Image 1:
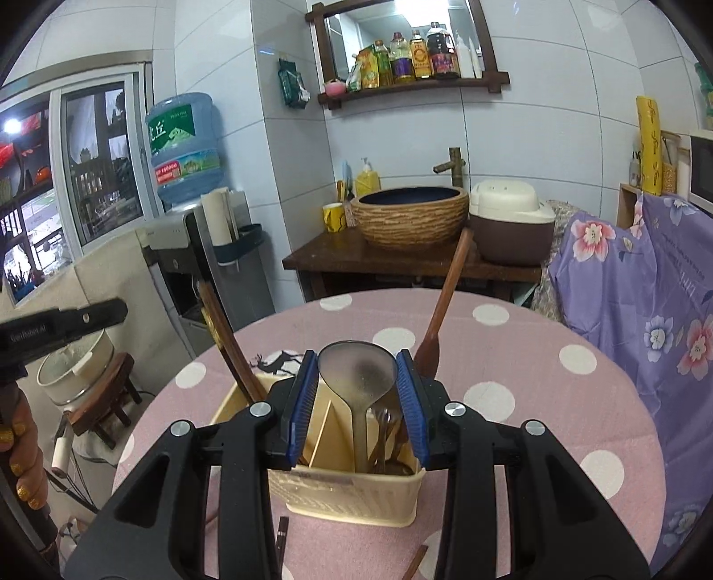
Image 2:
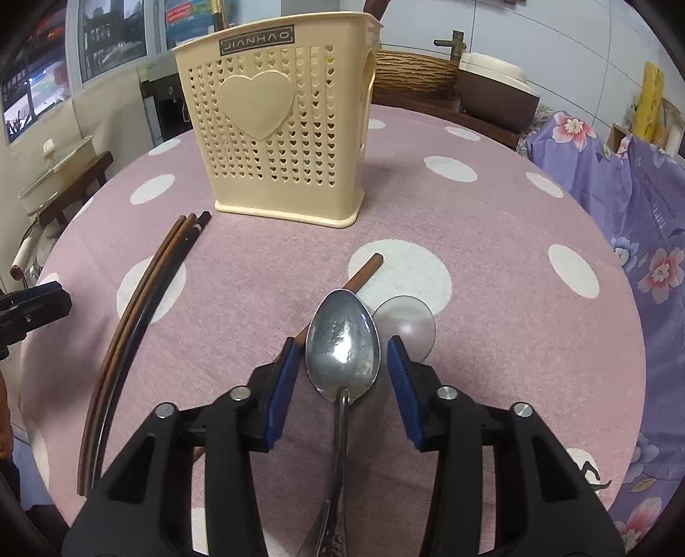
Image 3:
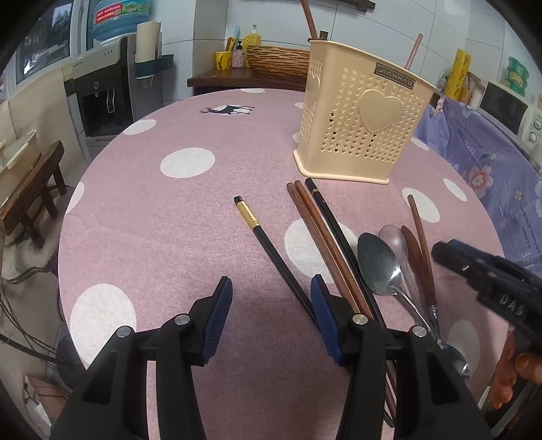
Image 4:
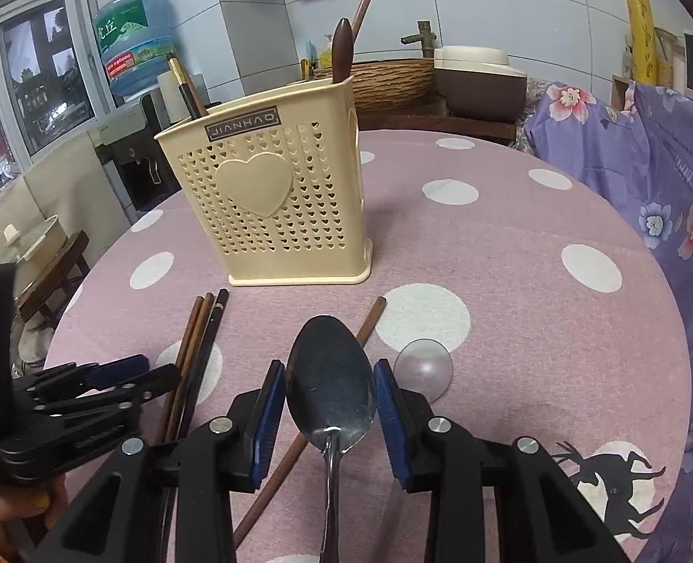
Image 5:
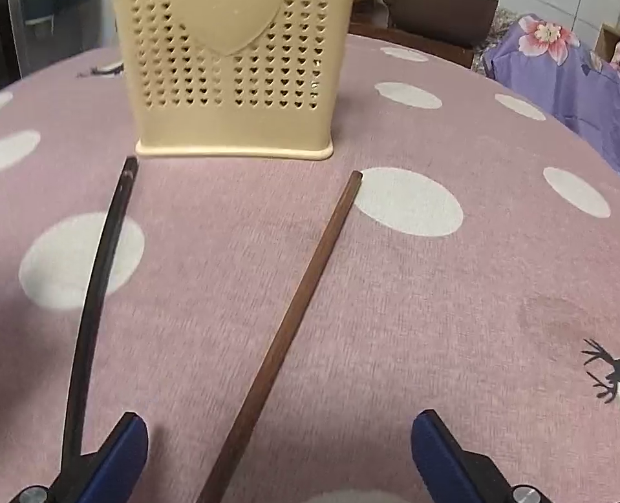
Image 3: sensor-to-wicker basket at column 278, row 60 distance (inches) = 23.8
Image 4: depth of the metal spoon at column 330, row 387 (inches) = 4.5
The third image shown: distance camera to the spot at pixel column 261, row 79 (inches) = 25.5
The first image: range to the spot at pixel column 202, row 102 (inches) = 26.0
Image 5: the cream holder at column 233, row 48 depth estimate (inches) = 7.9
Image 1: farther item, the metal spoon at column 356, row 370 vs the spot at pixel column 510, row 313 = spot at pixel column 510, row 313
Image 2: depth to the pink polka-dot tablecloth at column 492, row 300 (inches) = 6.3
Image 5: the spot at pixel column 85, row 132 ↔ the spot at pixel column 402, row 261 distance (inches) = 10.3
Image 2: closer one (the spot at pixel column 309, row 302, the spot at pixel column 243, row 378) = spot at pixel column 243, row 378
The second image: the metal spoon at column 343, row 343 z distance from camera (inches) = 4.8
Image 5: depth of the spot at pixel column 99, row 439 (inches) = 4.4
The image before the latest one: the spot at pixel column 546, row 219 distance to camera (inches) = 11.1
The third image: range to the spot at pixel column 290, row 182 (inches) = 8.9
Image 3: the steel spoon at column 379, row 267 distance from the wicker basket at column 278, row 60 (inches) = 32.0
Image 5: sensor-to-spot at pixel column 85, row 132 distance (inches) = 10.9
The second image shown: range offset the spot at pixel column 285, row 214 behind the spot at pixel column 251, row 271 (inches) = 1.3
